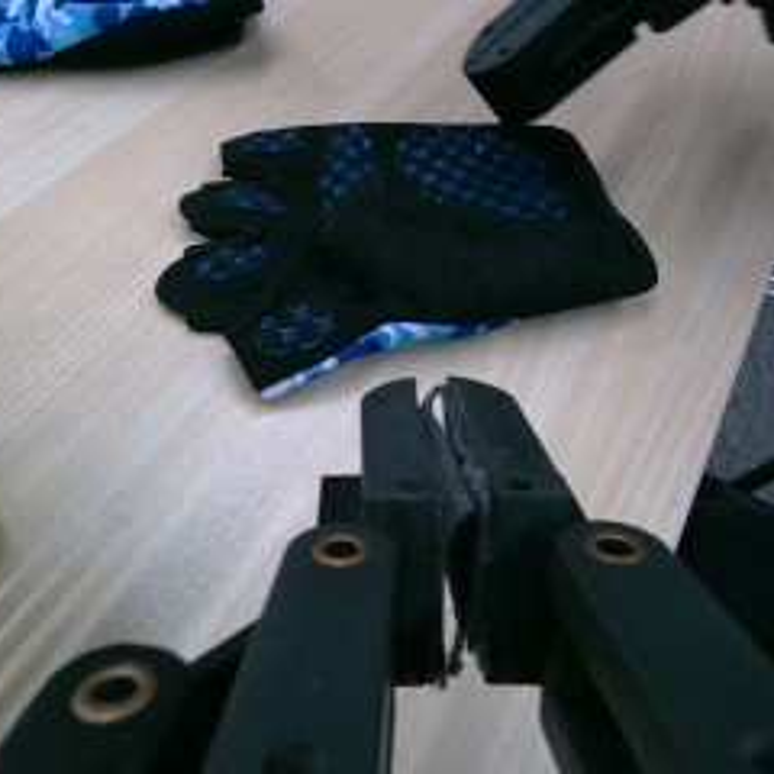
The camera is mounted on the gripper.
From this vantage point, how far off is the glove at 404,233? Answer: 182 mm.
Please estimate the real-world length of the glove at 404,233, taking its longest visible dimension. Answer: 130 mm.
